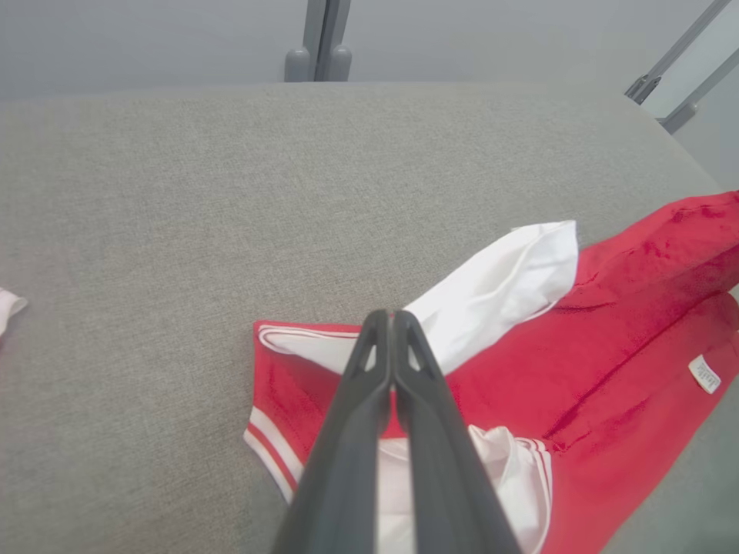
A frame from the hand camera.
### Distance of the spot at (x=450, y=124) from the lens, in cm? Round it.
38

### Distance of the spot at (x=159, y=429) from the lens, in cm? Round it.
19

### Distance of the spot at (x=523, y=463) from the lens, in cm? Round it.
20

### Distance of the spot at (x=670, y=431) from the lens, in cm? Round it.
26

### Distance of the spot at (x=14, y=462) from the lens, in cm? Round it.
17

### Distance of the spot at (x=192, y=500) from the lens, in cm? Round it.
18

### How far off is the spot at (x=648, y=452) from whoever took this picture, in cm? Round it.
25

